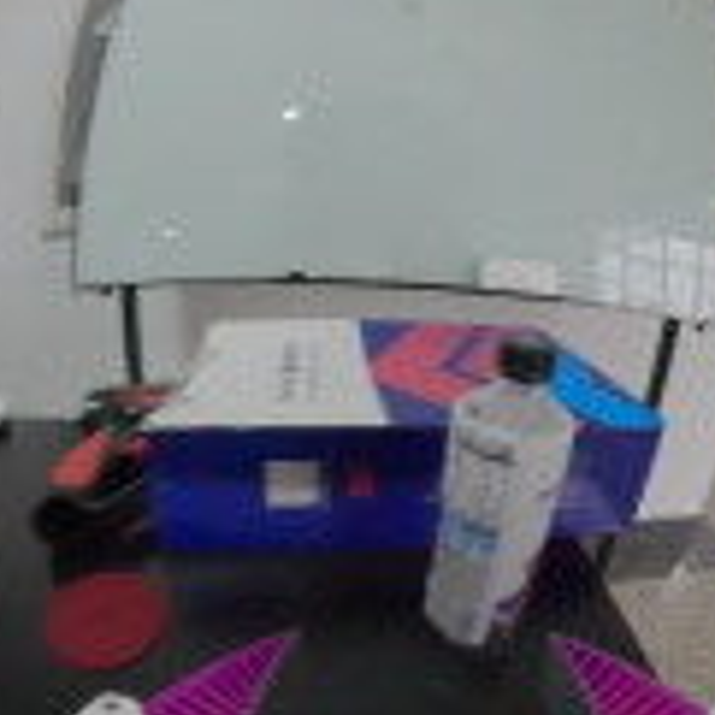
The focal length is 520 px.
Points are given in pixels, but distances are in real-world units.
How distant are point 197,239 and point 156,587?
0.612m

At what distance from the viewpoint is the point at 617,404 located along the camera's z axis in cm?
40.8

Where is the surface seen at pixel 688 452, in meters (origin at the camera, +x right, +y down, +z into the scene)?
(1.150, 0.294, 1.521)

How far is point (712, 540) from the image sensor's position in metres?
1.601

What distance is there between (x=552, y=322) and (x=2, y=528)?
126.8cm

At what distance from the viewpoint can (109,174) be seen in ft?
2.539

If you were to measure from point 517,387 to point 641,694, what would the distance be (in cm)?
17.2

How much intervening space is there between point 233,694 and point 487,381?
0.392 metres

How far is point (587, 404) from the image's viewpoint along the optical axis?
1.333 ft

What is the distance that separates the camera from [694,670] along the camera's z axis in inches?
39.67

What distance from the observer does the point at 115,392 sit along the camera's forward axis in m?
0.486

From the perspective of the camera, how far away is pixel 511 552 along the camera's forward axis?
10.05 inches

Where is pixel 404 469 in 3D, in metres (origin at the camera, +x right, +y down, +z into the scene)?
(0.034, 0.082, 0.373)

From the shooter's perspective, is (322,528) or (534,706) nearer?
(534,706)

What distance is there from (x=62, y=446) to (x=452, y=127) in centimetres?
72.0

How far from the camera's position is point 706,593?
1315 mm

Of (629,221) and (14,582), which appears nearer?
(14,582)

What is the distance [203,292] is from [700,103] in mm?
1190

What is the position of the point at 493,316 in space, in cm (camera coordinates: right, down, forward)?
(33.9, -11.2, 128.1)

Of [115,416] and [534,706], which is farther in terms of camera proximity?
[115,416]

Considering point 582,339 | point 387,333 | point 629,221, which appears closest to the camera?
point 387,333

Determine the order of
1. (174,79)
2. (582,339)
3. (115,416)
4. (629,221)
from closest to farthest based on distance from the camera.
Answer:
(115,416) < (174,79) < (629,221) < (582,339)

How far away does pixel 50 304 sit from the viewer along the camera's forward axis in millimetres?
1252
